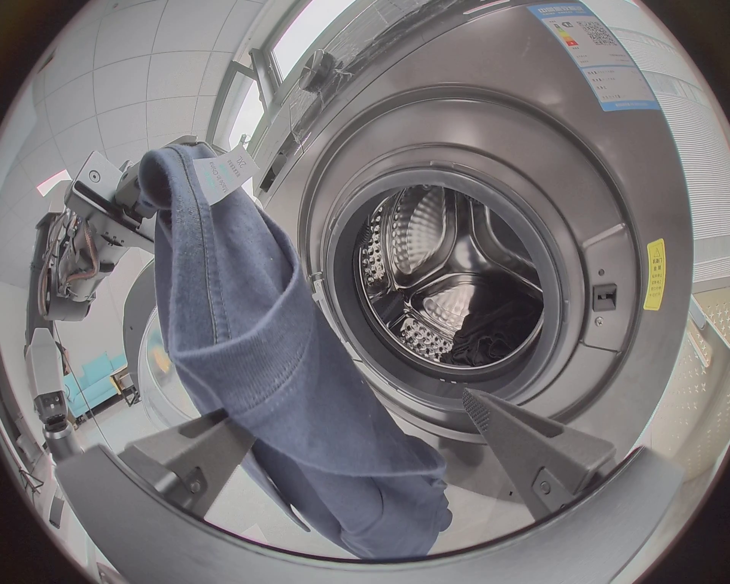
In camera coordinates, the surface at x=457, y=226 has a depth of 16.2 in.
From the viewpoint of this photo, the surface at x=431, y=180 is 6.2 in away.
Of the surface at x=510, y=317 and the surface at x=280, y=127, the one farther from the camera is the surface at x=510, y=317.
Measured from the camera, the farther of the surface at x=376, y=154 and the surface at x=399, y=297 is the surface at x=399, y=297.
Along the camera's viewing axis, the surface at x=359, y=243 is 12.5 in out.
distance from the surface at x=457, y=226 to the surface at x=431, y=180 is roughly 11.7 in
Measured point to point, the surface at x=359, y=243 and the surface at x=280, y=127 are 9.4 in apart.
